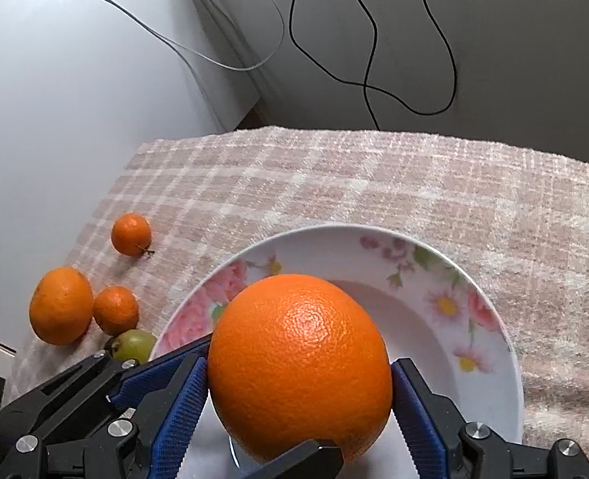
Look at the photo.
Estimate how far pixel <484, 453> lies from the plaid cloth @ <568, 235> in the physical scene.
14.6 centimeters
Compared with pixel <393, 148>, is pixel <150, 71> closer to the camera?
No
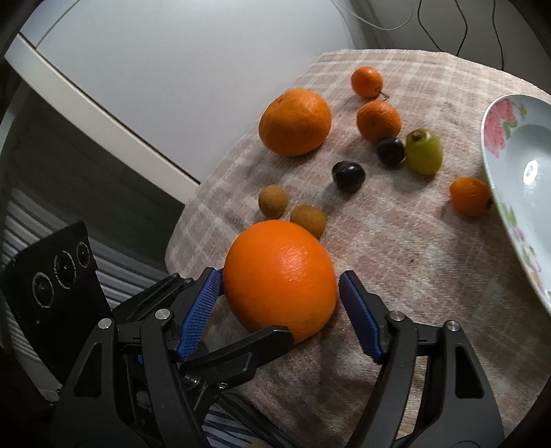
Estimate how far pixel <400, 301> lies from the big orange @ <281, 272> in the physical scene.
7.4 centimeters
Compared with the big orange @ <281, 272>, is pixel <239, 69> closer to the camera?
No
